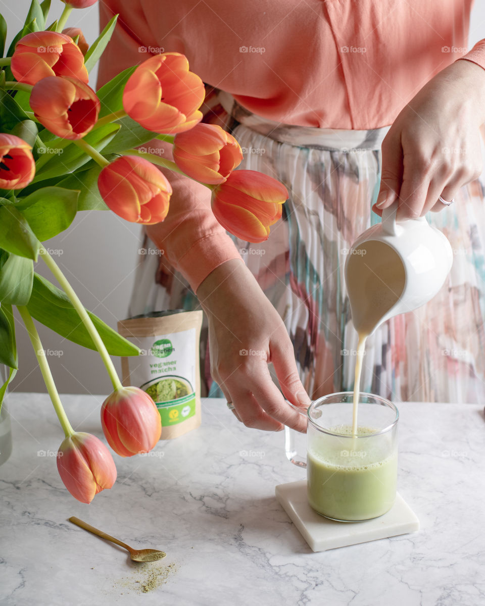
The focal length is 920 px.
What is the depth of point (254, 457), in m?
0.972
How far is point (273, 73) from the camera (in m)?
1.033
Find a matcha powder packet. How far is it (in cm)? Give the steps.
Location: (167, 365)
Edges: (155, 312), (181, 434)
Size in pixels = sqrt((181 - 155)^2 + (434 - 312)^2) = 125 px
Actual size: about 13.4 cm
Distance = focal length * actual size / size in pixels = 920 * 13.4 / 125 = 98.6 cm
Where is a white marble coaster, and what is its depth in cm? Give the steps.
Location: (341, 531)
Edges: (287, 512), (415, 531)
Size in pixels = sqrt((415 - 287)^2 + (531 - 512)^2) = 129 px
Actual size: about 11.9 cm
Distance = focal length * actual size / size in pixels = 920 * 11.9 / 129 = 84.9 cm
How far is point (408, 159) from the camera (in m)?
0.824
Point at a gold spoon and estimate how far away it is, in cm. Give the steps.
Location: (132, 552)
Edges: (69, 519), (160, 559)
Size in pixels = sqrt((160 - 69)^2 + (559 - 519)^2) = 99 px
Actual size: about 8.8 cm
Distance = focal length * actual size / size in pixels = 920 * 8.8 / 99 = 81.8 cm
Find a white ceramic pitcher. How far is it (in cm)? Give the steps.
Location: (413, 256)
Edges: (391, 205), (428, 300)
Size in pixels = sqrt((428 - 391)^2 + (300 - 205)^2) = 102 px
Actual size: about 9.2 cm
Distance = focal length * actual size / size in pixels = 920 * 9.2 / 102 = 83.0 cm
